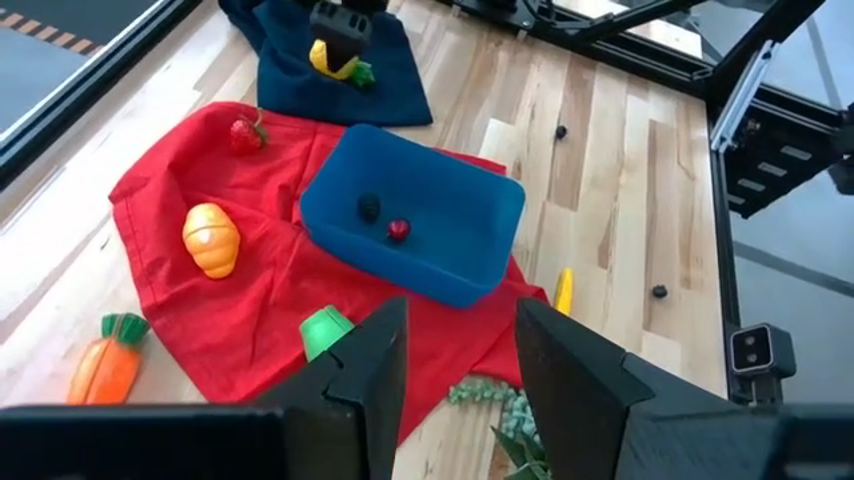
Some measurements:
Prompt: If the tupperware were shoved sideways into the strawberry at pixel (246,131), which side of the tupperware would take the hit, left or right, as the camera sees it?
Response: left

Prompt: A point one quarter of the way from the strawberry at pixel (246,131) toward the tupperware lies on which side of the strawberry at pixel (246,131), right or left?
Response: right

